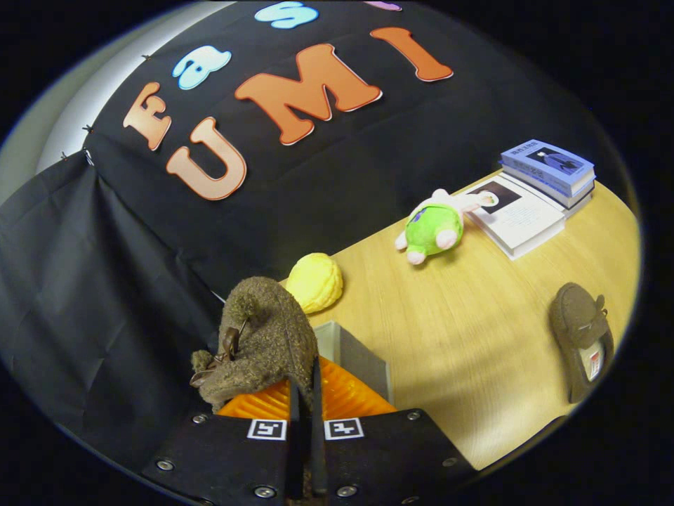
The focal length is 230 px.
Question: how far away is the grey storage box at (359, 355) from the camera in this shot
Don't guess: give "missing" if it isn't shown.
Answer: The camera is 25.8 cm from the grey storage box at (359, 355).

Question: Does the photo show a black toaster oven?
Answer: No.

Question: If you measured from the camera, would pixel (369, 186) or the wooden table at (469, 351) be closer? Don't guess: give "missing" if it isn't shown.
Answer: It looks like the wooden table at (469, 351) is nearer.

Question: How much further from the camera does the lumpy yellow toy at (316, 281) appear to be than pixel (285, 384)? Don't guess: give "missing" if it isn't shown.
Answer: Something like 41.2 cm.

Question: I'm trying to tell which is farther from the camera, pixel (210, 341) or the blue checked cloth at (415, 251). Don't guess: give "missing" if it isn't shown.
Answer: missing

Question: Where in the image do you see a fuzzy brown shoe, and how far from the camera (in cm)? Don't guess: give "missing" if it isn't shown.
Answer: (262, 341), 11.8 cm

